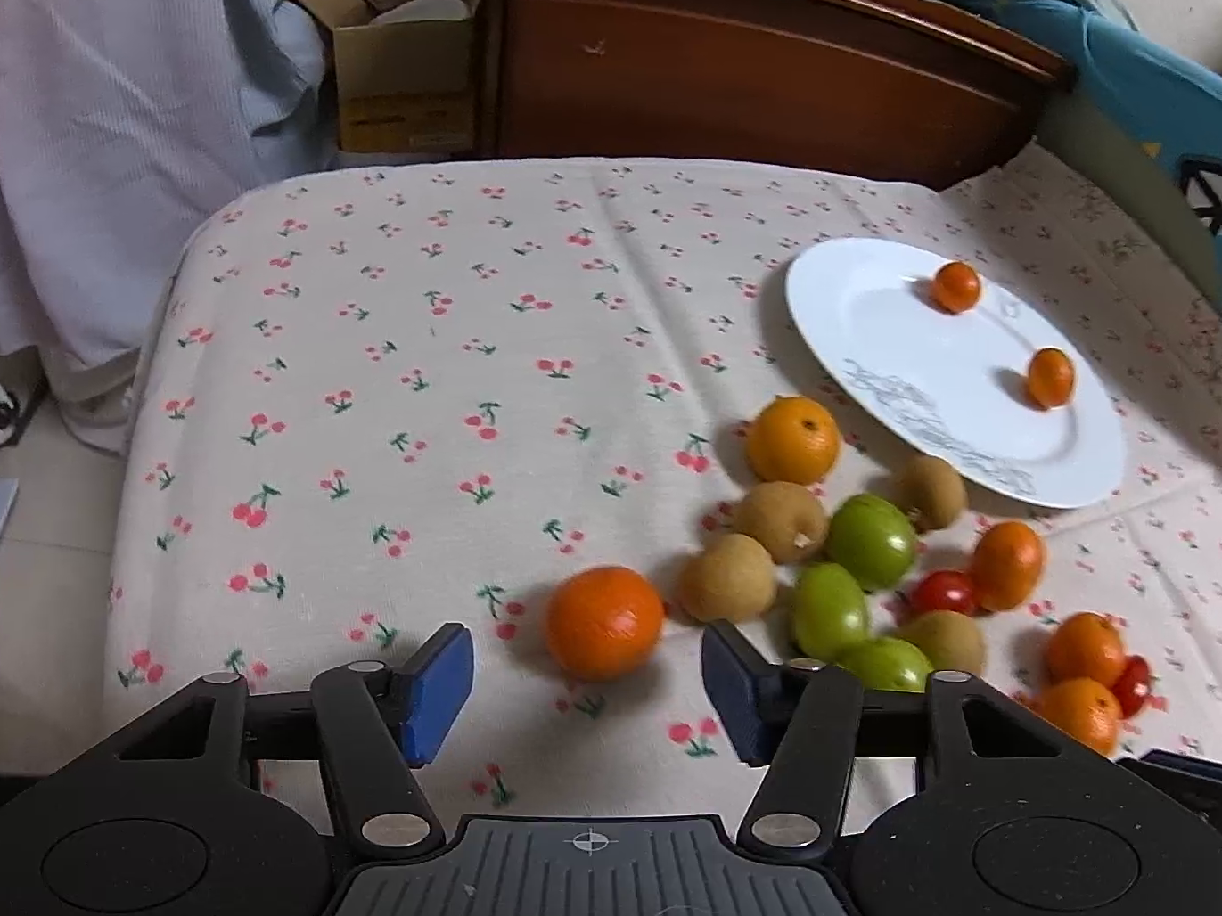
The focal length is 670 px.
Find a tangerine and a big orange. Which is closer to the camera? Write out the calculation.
Tangerine: at (791, 445), depth ≈ 22.2 cm
Big orange: at (602, 614), depth ≈ 16.8 cm
Depths: 16.8 < 22.2
Closer to the camera: big orange
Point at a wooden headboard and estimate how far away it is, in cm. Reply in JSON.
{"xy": [627, 38], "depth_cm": 38.7}
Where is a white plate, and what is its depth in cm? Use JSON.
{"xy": [939, 377], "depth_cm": 29.4}
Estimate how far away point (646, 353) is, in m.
0.28
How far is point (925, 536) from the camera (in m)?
0.23
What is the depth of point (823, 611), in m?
0.18
